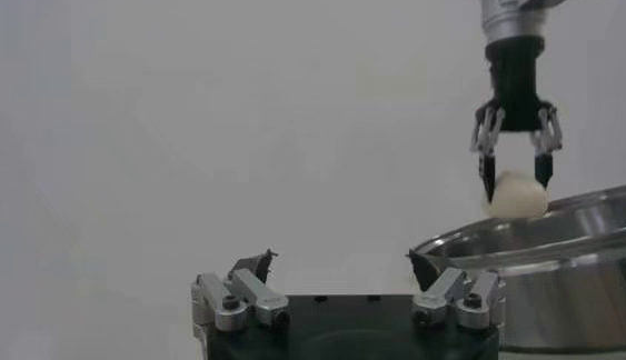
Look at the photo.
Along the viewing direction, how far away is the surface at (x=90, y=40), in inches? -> 25.7 inches.
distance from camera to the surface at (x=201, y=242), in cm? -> 66.3 centimeters.
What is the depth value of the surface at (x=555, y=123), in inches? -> 16.0 inches.
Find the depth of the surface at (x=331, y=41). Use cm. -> 70.5 centimeters.
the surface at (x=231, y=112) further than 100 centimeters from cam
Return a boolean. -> False
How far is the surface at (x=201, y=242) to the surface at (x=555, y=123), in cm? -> 56.9 centimeters.
